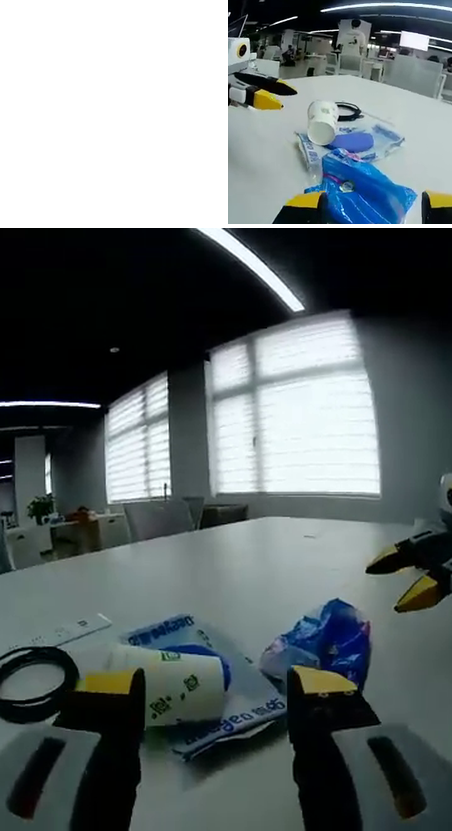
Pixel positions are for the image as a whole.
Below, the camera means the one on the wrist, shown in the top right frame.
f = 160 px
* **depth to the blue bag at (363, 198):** 175 millimeters
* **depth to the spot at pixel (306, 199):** 88 millimeters
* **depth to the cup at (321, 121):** 293 millimeters
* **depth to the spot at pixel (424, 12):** 3849 millimeters
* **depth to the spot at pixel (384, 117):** 511 millimeters
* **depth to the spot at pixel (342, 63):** 3177 millimeters
